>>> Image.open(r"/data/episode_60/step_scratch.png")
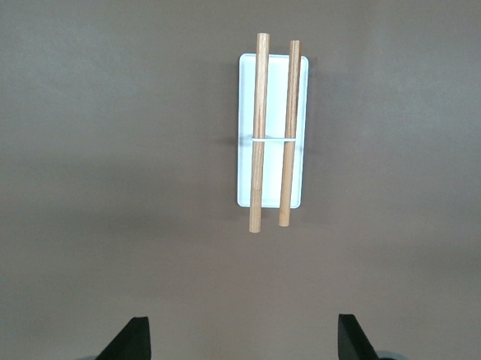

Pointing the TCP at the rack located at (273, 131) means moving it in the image up.
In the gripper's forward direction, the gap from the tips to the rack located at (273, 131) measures 33.5 cm.
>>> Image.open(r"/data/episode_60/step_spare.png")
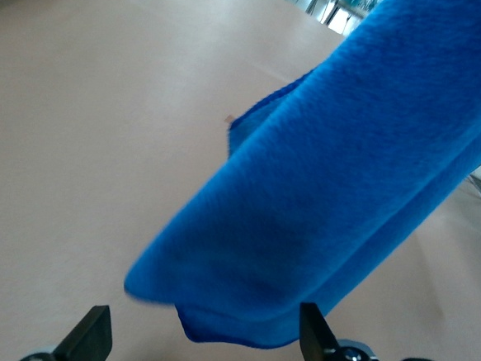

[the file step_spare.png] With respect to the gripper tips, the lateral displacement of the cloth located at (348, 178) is 7.0 cm to the right.
